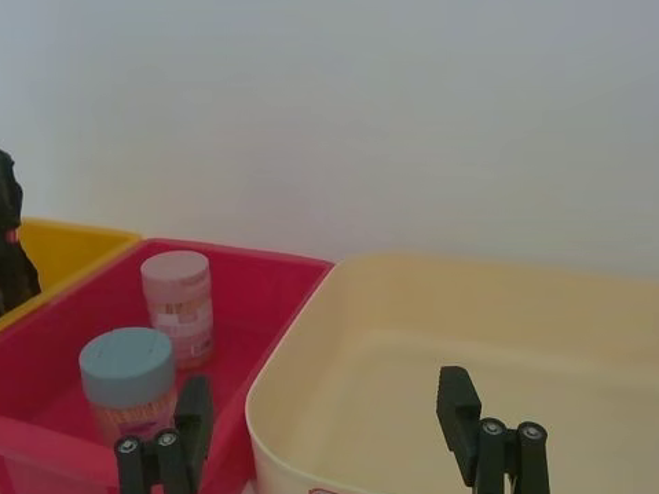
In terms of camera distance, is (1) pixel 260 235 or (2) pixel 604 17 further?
(1) pixel 260 235

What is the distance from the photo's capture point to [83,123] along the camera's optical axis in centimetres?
56.6

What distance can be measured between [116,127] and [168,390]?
357 millimetres

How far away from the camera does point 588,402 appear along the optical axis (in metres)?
0.386

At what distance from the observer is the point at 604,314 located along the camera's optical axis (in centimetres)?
40.7

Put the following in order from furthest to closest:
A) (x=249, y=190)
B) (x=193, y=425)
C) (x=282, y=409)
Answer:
(x=249, y=190) > (x=282, y=409) > (x=193, y=425)

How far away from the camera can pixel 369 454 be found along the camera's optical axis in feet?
1.105

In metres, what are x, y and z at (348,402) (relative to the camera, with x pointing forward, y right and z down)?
(0.383, 0.013, 0.111)

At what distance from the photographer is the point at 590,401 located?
38.7 centimetres

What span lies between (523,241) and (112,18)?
1.376ft

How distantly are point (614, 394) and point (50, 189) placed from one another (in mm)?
600

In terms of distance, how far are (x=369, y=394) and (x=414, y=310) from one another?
89mm

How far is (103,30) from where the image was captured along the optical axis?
505 mm

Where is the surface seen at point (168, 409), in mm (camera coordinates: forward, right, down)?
(292, -89, 90)

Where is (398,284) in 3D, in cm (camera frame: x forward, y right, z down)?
(44.5, 5.5, 3.1)

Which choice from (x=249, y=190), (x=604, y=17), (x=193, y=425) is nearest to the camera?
(x=193, y=425)

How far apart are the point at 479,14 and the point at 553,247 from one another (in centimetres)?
19.4

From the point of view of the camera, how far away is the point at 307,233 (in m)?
0.528

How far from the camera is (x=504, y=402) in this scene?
38.5cm

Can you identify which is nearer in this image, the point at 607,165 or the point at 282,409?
the point at 282,409

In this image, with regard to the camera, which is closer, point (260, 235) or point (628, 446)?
point (628, 446)

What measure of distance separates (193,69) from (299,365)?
0.984 feet

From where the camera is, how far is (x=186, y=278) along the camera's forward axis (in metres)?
0.378
